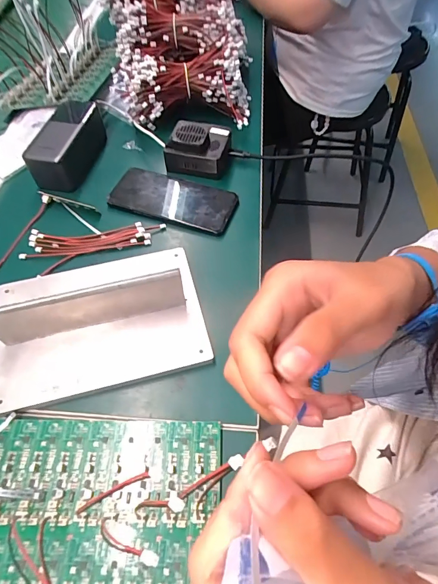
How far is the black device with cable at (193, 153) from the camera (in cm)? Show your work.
Opposite edges: (163, 150), (229, 160)
Physical span parallel to the image plane ≈ 8.7 cm
Span in the image = √((229 - 163)² + (160 - 150)²) = 67 px
Focal length ≈ 370 px
Depth = focal length × physical span / span in the image = 370 × 8.7 / 67 = 48.0 cm
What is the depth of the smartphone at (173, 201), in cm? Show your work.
Opposite edges: (116, 185), (233, 216)
Physical span parallel to the image plane ≈ 15.4 cm
Span in the image = √((233 - 116)² + (216 - 185)²) = 121 px
Depth = focal length × physical span / span in the image = 370 × 15.4 / 121 = 47.1 cm
